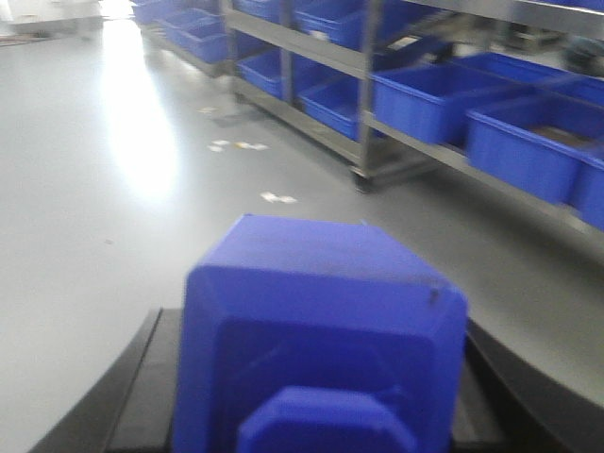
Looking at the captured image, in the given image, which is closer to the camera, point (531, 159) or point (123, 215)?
point (531, 159)

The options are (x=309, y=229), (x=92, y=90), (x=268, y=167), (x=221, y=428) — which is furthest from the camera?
(x=92, y=90)

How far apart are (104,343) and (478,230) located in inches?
54.71

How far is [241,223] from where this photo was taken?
0.12 metres

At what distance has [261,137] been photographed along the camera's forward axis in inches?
103.88

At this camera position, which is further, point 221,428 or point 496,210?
point 496,210

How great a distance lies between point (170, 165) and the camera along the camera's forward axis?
92.08 inches

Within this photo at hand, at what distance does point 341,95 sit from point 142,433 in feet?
8.10

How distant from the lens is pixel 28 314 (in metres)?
1.47

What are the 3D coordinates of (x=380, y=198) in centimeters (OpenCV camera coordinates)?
(35.2, -5.2, 205.4)

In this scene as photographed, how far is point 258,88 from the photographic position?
285.1 centimetres

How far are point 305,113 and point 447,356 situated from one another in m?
2.48

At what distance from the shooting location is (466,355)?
0.10 metres

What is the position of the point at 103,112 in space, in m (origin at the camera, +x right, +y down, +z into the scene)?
(-1.237, -0.613, 2.941)

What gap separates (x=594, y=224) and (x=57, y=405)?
4.829 feet

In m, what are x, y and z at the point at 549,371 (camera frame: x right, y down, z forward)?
(0.673, 0.437, 1.273)

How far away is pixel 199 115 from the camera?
291.4cm

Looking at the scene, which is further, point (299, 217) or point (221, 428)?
point (299, 217)

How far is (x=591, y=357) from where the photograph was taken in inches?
51.58

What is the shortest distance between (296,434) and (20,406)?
142.5 centimetres

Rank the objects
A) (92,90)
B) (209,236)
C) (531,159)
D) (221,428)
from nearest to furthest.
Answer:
1. (221,428)
2. (531,159)
3. (209,236)
4. (92,90)

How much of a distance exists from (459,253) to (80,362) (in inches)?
50.68

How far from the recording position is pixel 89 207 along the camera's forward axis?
201.6cm
